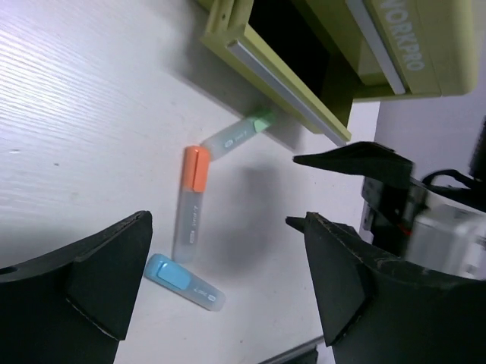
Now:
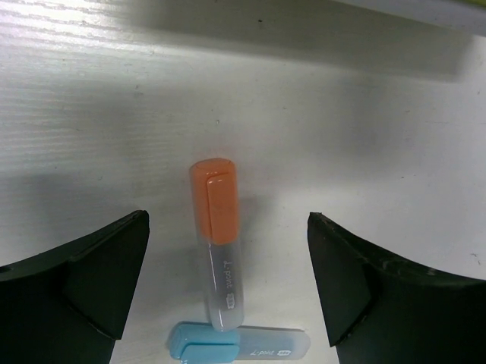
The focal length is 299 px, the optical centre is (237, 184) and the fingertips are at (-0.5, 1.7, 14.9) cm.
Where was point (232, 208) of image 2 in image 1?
[205, 175]
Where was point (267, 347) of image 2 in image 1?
[204, 288]
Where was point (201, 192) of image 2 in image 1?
[192, 159]
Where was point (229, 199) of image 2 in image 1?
[205, 169]
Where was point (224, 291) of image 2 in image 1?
[189, 228]
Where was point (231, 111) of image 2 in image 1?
[207, 126]
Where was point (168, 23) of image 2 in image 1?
[191, 76]
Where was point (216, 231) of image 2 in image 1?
[196, 181]
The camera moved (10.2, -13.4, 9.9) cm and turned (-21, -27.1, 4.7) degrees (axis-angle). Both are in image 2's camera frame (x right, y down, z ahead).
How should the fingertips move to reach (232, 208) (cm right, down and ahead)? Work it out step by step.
Same point in image 1: (205, 175)
Lens distortion: small
With the camera's turn undone = (205, 175) rotated by (21, 27.1, -4.7) degrees = (351, 49)
Disparity in y = 49 − 208 = -159 px
Pixels from centre = 49 − 184 = -135 px
Depth = (focal length × move down − pixels from centre × move ahead) / disparity = (299 × (-13.4) − (-135) × 9.9) / (-159) = (-4006.6 − (-1336.5)) / (-159) = -2670.1 / (-159) = 16.8 cm
Right of the camera = (x − centre x) × depth / focal length = (232 − 237) × 16.8 / 299 = -0.3 cm
Down from the camera = (y − centre y) × depth / focal length = (208 − 184) × 16.8 / 299 = 1.3 cm
Offset = (right, down, depth) − fingertips = (-0.3, 1.3, 16.8) − (-0.5, 1.7, 14.9) = (0.2, -0.4, 1.9) cm
Between the fingers? maybe
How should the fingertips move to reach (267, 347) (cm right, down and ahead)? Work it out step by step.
Same point in image 1: (204, 288)
Lens distortion: small
With the camera's turn undone = (204, 288) rotated by (21, 27.1, -4.7) degrees = (354, 172)
Disparity in y = 172 − 347 = -175 px
Pixels from centre = 172 − 184 = -12 px
Depth = (focal length × move down − pixels from centre × move ahead) / disparity = (299 × (-13.4) − (-12) × 9.9) / (-175) = (-4006.6 − (-118.8)) / (-175) = -3887.8 / (-175) = 22.2 cm
Right of the camera = (x − centre x) × depth / focal length = (267 − 237) × 22.2 / 299 = 2.2 cm
Down from the camera = (y − centre y) × depth / focal length = (347 − 184) × 22.2 / 299 = 12.1 cm
Offset = (right, down, depth) − fingertips = (2.2, 12.1, 22.2) − (-0.5, 1.7, 14.9) = (2.7, 10.4, 7.3) cm
Between the fingers? no
